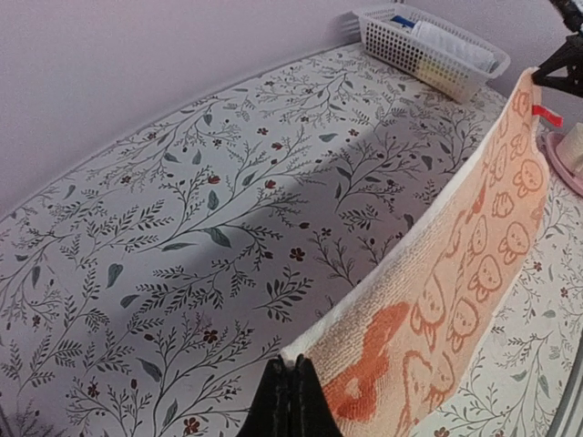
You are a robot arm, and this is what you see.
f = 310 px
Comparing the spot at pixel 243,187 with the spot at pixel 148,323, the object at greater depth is the spot at pixel 243,187.
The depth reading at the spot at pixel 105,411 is 22.1 cm.
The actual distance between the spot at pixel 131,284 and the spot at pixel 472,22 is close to 93.8 cm.
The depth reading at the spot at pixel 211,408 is 23.8 cm.
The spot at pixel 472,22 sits 61.9 cm from the camera.
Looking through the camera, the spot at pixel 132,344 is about 26.4 cm away.
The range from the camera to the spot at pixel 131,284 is 30.2 cm.
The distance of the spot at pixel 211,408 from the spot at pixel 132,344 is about 10.1 cm.
